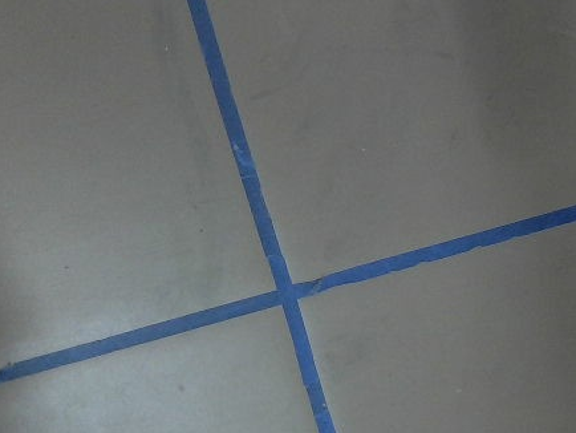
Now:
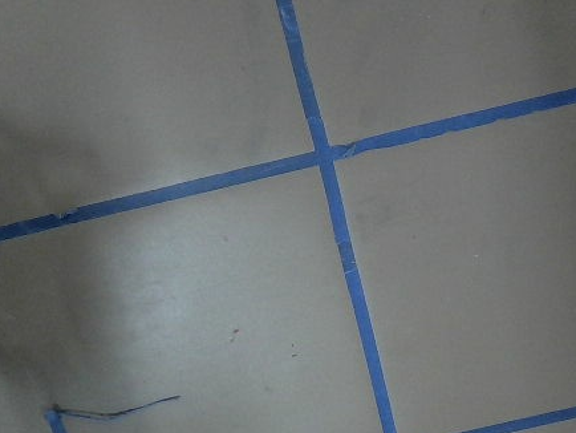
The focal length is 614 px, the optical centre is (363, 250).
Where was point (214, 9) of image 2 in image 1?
[159, 147]
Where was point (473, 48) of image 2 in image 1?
[443, 175]
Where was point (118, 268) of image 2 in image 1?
[62, 426]
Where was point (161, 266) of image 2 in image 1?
[110, 421]
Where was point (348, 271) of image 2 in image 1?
[319, 415]
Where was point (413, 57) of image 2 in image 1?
[379, 188]
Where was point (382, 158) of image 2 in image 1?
[351, 294]
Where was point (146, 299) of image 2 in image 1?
out of view
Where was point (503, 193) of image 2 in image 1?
[484, 323]
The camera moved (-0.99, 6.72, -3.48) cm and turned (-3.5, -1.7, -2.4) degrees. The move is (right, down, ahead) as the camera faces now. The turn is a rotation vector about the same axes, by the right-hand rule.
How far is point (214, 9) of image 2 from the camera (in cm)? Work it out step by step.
Same point in image 1: (159, 147)
Lens distortion: small
Without the rotation = (159, 147) rotated by (3.5, 1.7, 2.4) degrees = (182, 101)
Disparity in y = 101 − 9 = 92 px
Pixels from centre = 101 − 250 = -149 px
Depth = (focal length × move down − pixels from centre × move ahead) / disparity = (614 × 6.72 − (-149) × (-3.48)) / 92 = (4126.08 − 518.52) / 92 = 3607.56 / 92 = 39.2 cm
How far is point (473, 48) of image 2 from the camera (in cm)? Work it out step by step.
Same point in image 1: (443, 175)
Lens distortion: small
Without the rotation = (443, 175) rotated by (3.5, 1.7, 2.4) degrees = (466, 140)
Disparity in y = 140 − 48 = 92 px
Pixels from centre = 140 − 250 = -110 px
Depth = (focal length × move down − pixels from centre × move ahead) / disparity = (614 × 6.72 − (-110) × (-3.48)) / 92 = (4126.08 − 382.8) / 92 = 3743.28 / 92 = 40.7 cm
